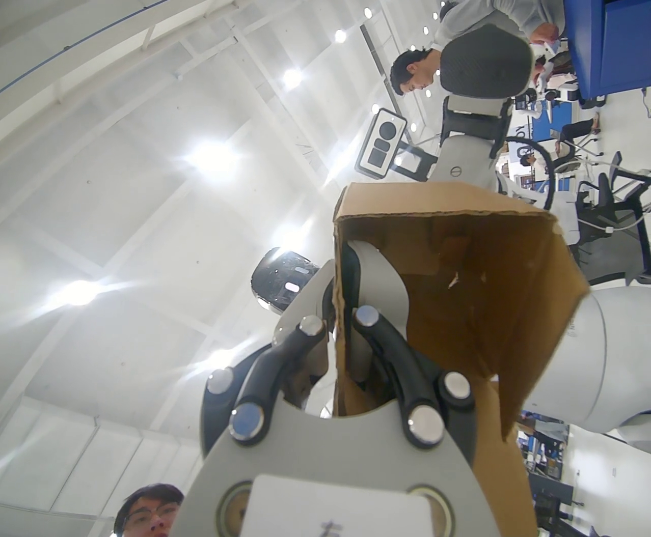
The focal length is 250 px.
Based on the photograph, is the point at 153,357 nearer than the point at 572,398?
No

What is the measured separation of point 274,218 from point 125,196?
2.109 meters

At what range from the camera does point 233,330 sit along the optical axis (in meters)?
4.211

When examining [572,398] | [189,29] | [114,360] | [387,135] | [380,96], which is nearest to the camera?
[387,135]

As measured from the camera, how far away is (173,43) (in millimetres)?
2957

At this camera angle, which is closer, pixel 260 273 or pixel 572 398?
pixel 572 398

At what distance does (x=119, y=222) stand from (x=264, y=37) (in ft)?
11.810

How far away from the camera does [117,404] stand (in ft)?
11.775

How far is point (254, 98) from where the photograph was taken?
3.672m

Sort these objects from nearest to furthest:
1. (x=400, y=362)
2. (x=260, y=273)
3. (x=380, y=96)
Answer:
(x=400, y=362), (x=260, y=273), (x=380, y=96)

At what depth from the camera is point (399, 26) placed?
484.2 centimetres

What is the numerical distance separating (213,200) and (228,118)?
1.281 metres

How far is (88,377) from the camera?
331.2cm

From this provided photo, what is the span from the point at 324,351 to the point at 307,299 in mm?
22

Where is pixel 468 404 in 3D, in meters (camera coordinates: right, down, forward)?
(0.039, 0.037, 0.064)

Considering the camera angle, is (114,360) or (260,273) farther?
(114,360)

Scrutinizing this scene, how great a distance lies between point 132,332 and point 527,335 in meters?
4.563

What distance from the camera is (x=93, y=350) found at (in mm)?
3293

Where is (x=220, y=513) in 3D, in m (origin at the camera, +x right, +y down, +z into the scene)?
(-0.021, 0.050, 0.048)

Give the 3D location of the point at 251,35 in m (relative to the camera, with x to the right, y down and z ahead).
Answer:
(-1.165, -3.679, 3.501)

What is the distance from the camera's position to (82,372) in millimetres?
3262

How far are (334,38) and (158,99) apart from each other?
3377 mm

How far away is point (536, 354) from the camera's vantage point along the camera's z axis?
10.2 centimetres
